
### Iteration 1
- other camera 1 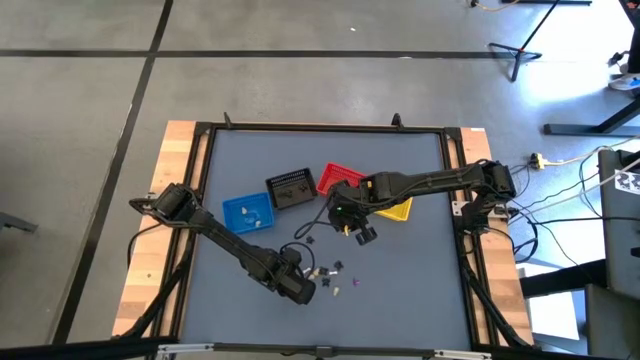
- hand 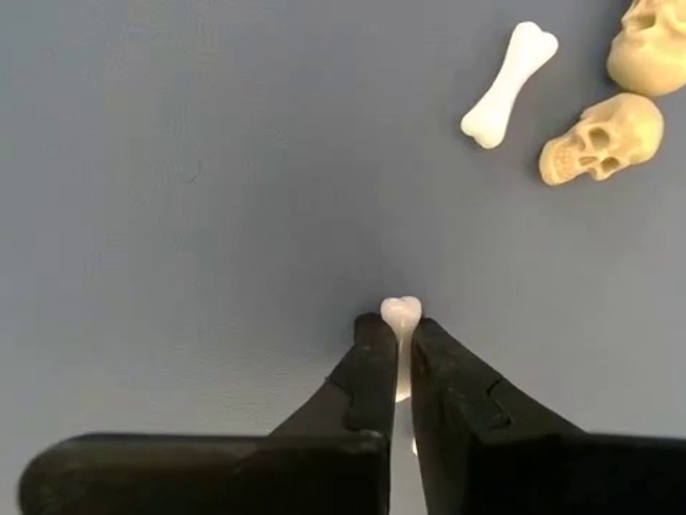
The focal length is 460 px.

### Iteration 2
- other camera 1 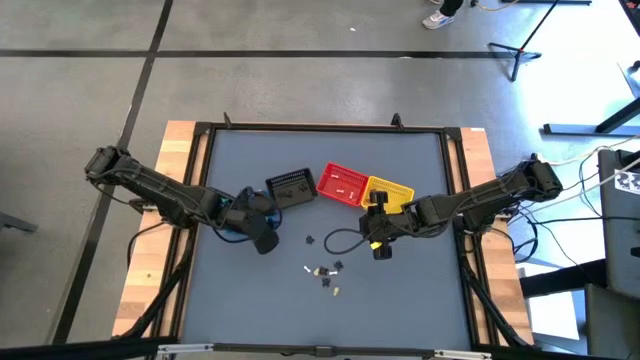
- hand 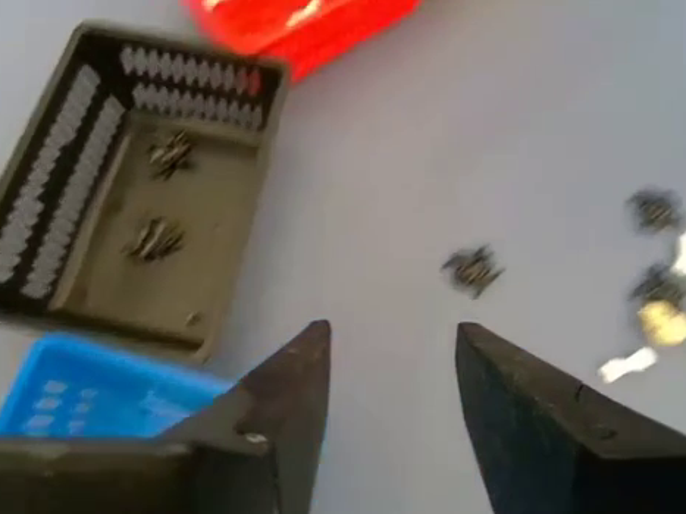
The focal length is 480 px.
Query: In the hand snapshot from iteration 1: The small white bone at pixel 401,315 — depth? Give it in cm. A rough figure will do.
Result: 10
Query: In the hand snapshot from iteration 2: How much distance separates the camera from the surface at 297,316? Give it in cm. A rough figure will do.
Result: 25
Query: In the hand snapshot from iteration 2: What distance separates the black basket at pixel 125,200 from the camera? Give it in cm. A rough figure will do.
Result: 26
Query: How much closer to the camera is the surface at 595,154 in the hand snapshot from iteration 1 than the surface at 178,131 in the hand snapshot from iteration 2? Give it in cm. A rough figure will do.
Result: 19
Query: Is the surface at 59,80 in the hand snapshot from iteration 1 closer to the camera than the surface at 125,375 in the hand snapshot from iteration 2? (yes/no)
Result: yes
